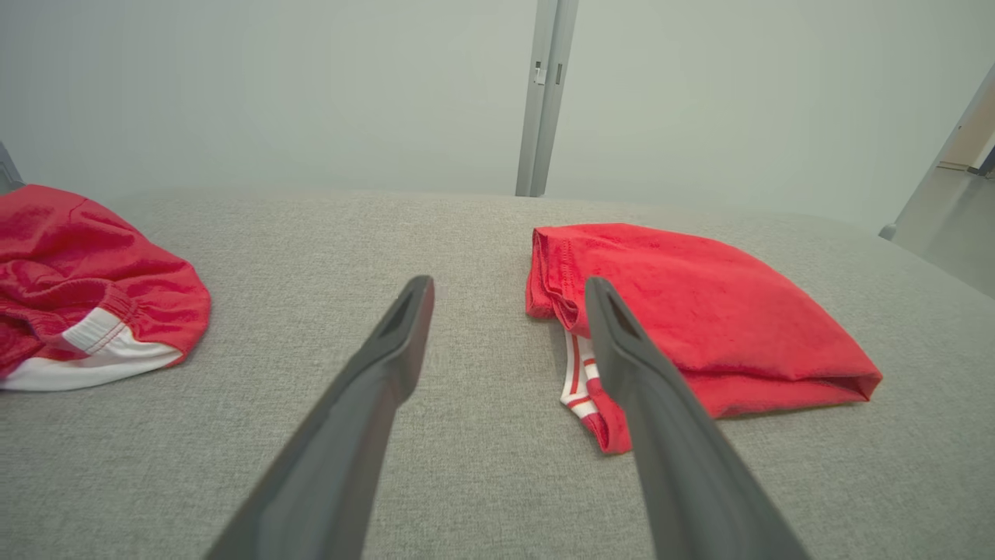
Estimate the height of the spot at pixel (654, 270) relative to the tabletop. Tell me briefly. The spot at pixel (654, 270) is 4.0 cm above the tabletop.
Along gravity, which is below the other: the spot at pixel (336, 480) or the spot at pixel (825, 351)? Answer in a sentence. Of the spot at pixel (336, 480) and the spot at pixel (825, 351), the spot at pixel (825, 351) is lower.
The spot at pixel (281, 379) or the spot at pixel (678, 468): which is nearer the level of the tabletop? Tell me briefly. The one that's lower is the spot at pixel (281, 379).
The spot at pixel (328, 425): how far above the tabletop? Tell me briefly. The spot at pixel (328, 425) is 14.0 cm above the tabletop.
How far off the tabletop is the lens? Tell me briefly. The camera is 20.2 cm above the tabletop.
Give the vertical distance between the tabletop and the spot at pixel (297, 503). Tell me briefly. The spot at pixel (297, 503) is 14.1 cm above the tabletop.
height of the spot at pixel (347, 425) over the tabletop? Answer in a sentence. Measured up from the tabletop, the spot at pixel (347, 425) is at 13.9 cm.
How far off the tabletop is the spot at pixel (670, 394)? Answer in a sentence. Relative to the tabletop, the height of the spot at pixel (670, 394) is 14.2 cm.
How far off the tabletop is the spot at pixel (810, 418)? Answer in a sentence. Relative to the tabletop, the height of the spot at pixel (810, 418) is 0.0 cm.
